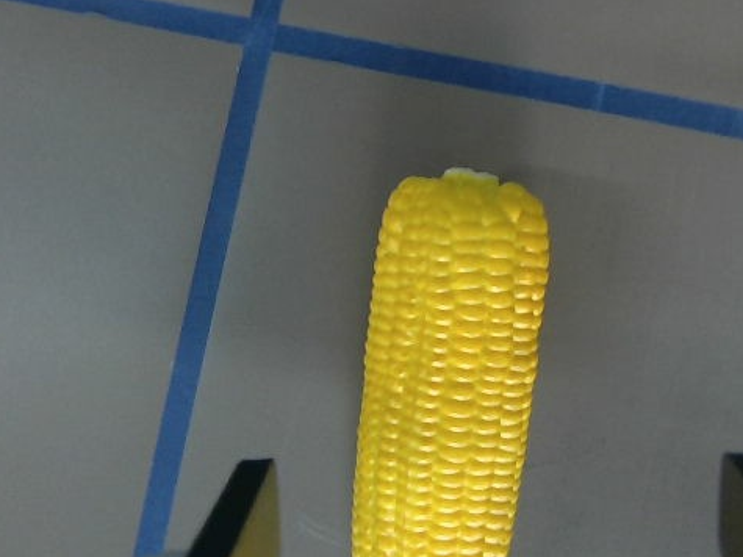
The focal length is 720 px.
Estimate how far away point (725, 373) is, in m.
0.232
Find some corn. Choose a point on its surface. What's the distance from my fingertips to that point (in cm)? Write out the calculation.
Where the fingertips would meet: at (492, 473), depth ≈ 16.0 cm
Corn: at (465, 243), depth ≈ 19.3 cm
Forward = object depth - fingertip depth = 19.3 - 16.0 = 3.3 cm
Right of the fingertips ≈ -0.5 cm
Down from the fingertips ≈ -5.0 cm
Distance = sqrt(forward^2 + right^2 + down^2) = sqrt(3.3^2 + (-0.5)^2 + (-5.0)^2) = 6.0 cm
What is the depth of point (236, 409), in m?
0.242
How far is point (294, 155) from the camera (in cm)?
24.4
